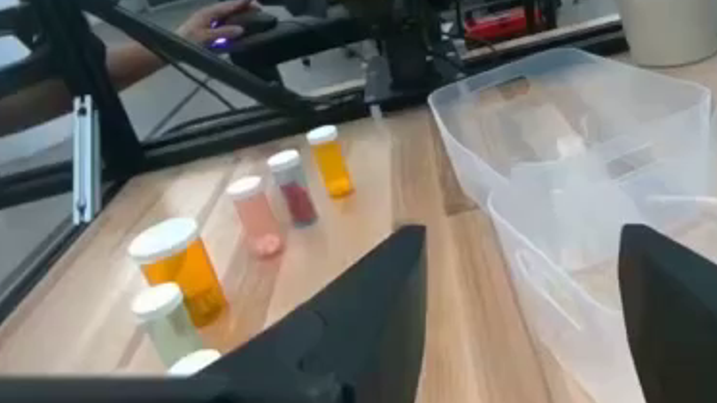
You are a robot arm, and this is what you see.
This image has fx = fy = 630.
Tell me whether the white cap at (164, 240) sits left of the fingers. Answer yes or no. Yes.
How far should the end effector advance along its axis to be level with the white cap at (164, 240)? Approximately 26.4 centimetres.
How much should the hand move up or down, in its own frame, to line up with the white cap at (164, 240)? Down 15.2 centimetres.
